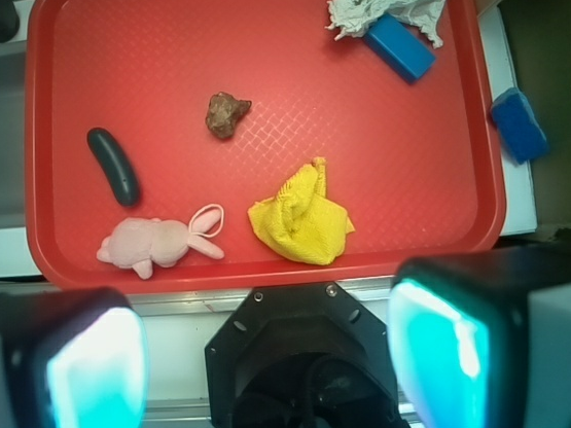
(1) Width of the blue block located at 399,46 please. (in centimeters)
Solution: 3.6 cm
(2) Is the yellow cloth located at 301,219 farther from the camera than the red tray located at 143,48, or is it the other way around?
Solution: the red tray
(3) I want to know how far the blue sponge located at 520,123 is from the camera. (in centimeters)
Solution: 28.6 cm
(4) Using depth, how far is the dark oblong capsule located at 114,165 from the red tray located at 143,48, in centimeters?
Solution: 11.9 cm
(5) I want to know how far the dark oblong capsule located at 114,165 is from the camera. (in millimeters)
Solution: 291 mm
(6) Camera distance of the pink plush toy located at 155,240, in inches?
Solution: 11.0 in
